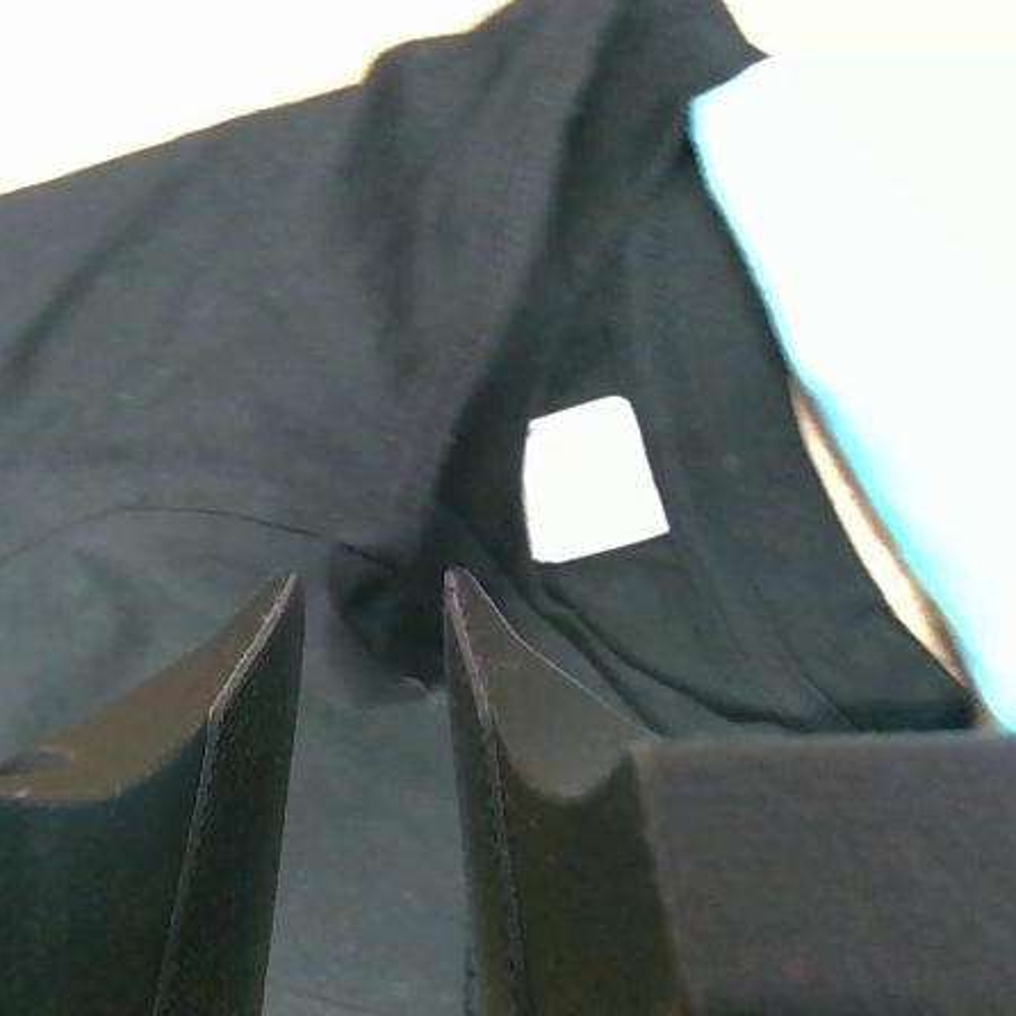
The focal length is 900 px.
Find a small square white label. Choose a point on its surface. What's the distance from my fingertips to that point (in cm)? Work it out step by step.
Where the fingertips would meet: pixel (368, 592), depth: about 14.9 cm
Small square white label: pixel (593, 477), depth: about 19.2 cm
Ahead = object depth - fingertip depth = 19.2 - 14.9 = 4.3 cm
Right of the fingertips: about 4.7 cm
Down from the fingertips: about -1.9 cm
Distance = sqrt(ahead^2 + right^2 + down^2) = sqrt(4.3^2 + 4.7^2 + (-1.9)^2) = 6.6 cm
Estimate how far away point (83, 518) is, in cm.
20.5
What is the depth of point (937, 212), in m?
0.152
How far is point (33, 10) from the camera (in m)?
0.205
